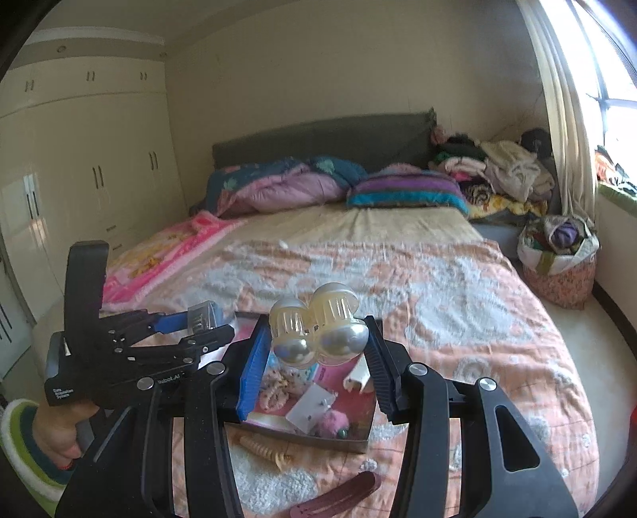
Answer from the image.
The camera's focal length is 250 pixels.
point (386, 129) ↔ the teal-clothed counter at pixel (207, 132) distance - Not visible.
the cream pearl hair clip at pixel (318, 331) z distance from camera - 0.10 m.
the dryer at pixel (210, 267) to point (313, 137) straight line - Not in this picture.
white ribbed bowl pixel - Can't see any white ribbed bowl.
